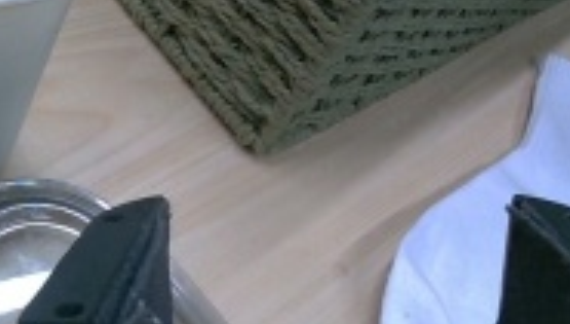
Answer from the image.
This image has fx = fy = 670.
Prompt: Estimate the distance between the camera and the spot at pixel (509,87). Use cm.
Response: Relative to the camera, the spot at pixel (509,87) sits at a depth of 36cm.

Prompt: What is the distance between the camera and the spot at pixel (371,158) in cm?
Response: The spot at pixel (371,158) appears at a camera distance of 27cm.

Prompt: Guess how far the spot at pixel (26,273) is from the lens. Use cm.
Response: The distance between the lens and the spot at pixel (26,273) is 18cm.

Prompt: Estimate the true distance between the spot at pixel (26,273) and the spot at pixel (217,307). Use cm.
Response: Measured point to point, the spot at pixel (26,273) and the spot at pixel (217,307) are 6cm apart.

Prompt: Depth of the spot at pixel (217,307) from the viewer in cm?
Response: The spot at pixel (217,307) sits 20cm from the camera.

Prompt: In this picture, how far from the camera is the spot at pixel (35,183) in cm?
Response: The spot at pixel (35,183) sits 19cm from the camera.

